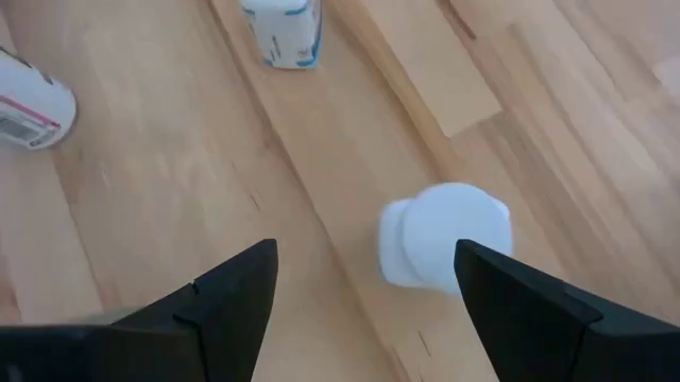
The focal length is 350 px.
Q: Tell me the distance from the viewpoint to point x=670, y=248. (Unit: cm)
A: Roughly 19.6 centimeters.
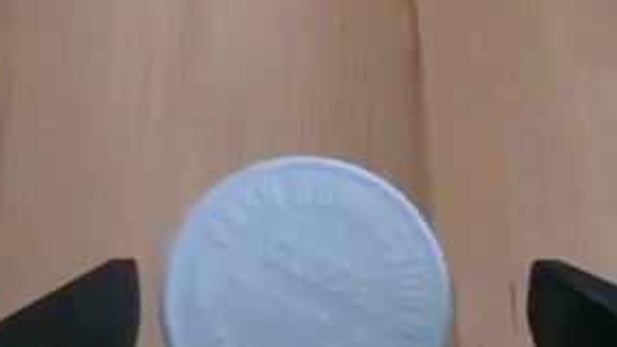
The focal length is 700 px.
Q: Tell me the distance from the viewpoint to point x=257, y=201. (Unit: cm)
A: Roughly 10.6 centimeters.
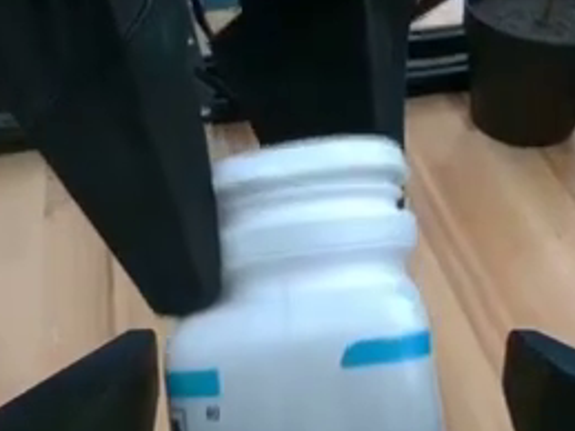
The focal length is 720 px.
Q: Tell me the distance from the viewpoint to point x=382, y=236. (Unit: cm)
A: Roughly 10.1 centimeters.
